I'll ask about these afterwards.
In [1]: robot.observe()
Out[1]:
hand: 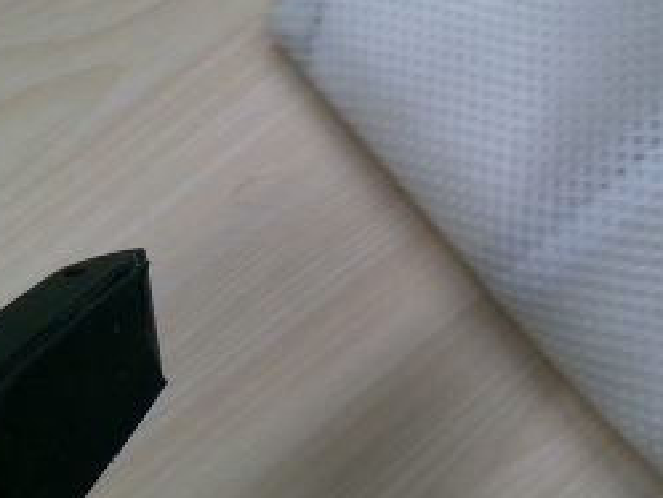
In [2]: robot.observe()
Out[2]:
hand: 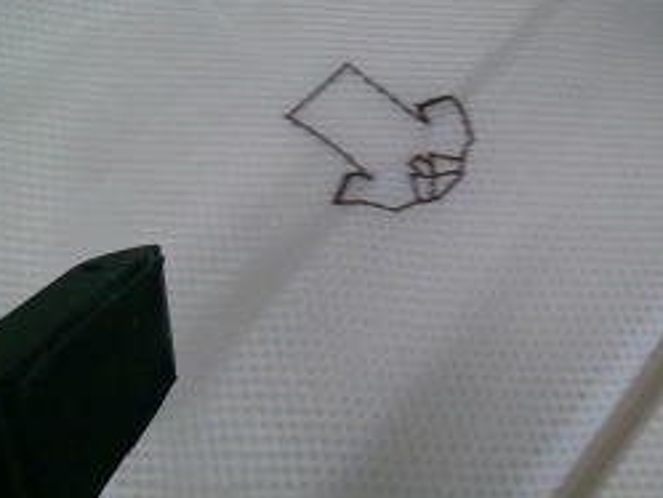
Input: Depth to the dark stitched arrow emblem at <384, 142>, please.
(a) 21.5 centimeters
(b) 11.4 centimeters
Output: (a) 21.5 centimeters
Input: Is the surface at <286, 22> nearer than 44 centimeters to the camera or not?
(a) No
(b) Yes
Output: (b) Yes
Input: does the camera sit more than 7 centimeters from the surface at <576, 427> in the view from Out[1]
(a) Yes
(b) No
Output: (a) Yes
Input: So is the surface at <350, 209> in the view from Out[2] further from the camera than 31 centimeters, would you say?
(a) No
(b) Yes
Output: (a) No
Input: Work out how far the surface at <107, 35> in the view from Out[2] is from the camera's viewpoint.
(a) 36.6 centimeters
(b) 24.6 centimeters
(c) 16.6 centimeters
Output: (b) 24.6 centimeters
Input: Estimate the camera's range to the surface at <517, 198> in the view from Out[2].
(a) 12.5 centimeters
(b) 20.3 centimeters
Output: (b) 20.3 centimeters
